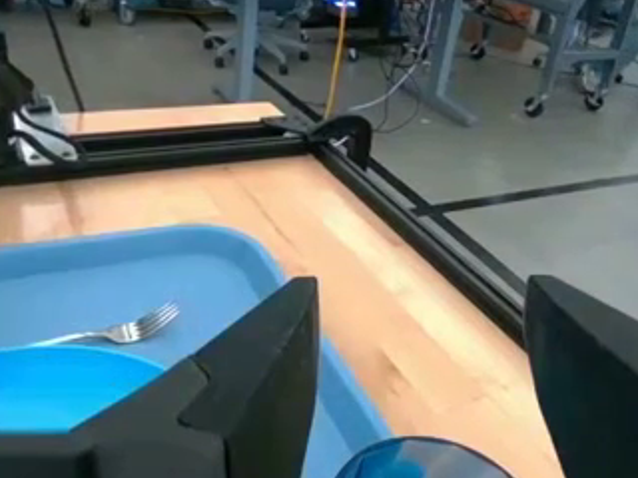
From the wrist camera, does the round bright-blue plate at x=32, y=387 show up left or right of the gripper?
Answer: Left.
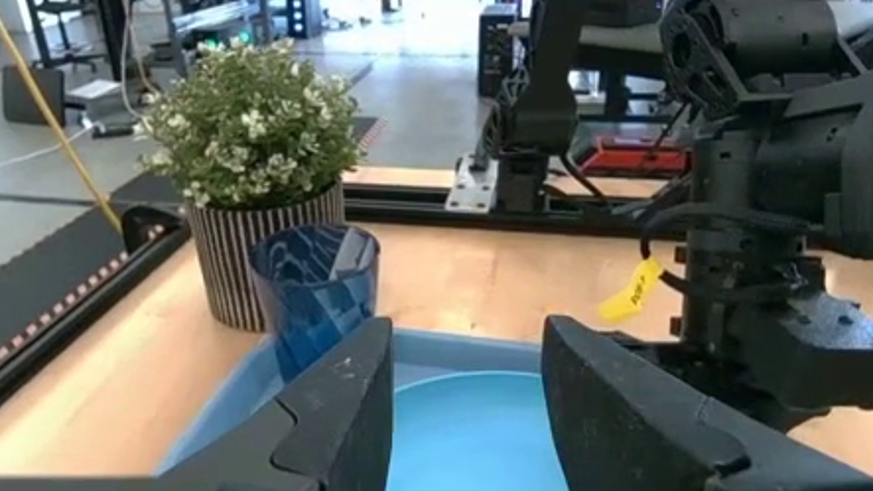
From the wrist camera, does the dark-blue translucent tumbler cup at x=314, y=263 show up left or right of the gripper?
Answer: Left.
